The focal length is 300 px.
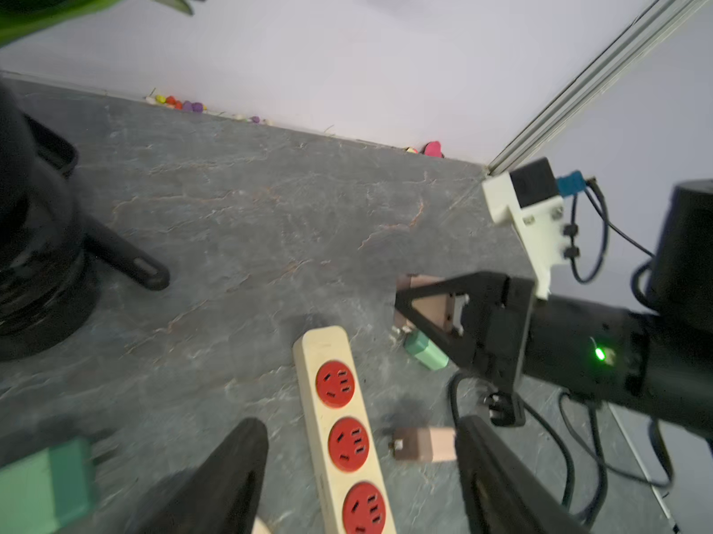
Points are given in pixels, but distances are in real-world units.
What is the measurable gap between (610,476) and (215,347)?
0.522m

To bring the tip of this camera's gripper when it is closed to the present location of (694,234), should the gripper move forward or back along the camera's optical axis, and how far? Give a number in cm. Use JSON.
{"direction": "forward", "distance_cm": 2.7}

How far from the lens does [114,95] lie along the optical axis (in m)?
0.348

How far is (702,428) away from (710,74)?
1.818 ft

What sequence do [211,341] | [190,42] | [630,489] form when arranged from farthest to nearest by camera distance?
[630,489] > [190,42] > [211,341]

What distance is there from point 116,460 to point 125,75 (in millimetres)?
368

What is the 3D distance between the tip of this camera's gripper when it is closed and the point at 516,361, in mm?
119

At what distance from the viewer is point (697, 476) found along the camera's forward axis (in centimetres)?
43.3

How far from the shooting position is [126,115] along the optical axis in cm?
32.0

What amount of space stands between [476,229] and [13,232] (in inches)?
21.03

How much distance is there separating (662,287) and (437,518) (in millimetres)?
264

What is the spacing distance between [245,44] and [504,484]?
43.8 centimetres

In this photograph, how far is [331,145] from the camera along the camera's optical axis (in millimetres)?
450

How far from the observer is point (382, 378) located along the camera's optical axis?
0.320 m

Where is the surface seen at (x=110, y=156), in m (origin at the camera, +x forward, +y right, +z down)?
(0.293, -0.242, -0.102)

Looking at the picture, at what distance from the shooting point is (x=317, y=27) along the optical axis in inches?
14.06

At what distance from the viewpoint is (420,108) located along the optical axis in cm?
50.0

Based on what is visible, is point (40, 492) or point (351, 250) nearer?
point (40, 492)

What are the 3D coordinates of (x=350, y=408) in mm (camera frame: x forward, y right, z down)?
(262, -6, 115)

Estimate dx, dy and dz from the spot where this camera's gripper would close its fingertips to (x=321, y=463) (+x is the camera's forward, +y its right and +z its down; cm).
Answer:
(14.5, -2.7, 9.7)

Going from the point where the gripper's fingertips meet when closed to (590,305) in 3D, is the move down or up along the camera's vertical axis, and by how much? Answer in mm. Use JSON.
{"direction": "up", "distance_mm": 29}

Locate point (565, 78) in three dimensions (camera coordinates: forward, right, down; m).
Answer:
(0.537, 0.376, -0.319)

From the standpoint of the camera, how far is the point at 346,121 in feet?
1.561

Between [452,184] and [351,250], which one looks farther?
[452,184]

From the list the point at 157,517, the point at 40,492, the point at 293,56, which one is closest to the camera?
the point at 157,517

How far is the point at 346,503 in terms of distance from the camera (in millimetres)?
228

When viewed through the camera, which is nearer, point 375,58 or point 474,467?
point 474,467
